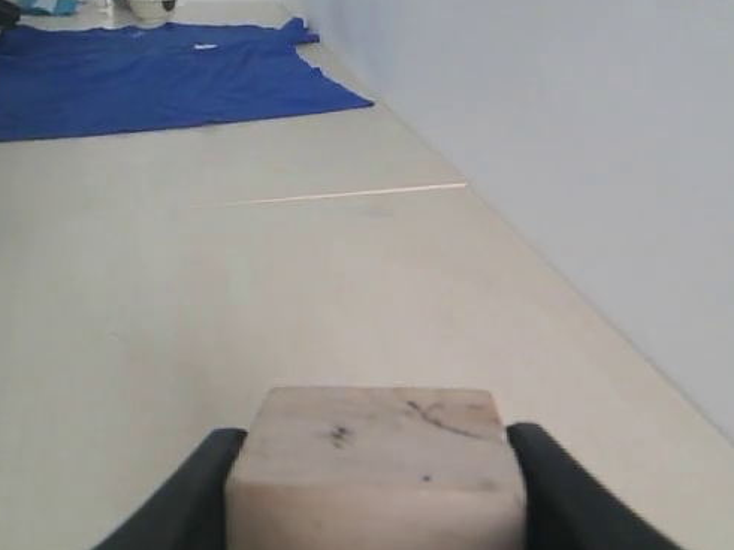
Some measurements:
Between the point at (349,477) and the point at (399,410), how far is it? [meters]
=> Around 0.024 m.
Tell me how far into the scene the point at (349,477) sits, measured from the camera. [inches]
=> Depth: 4.1 in.
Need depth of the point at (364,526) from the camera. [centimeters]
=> Looks like 10.3 cm.
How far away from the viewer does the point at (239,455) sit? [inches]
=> The depth is 4.2 in.
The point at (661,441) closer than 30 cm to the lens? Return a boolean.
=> False
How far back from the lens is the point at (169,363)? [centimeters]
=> Approximately 60.2 cm.
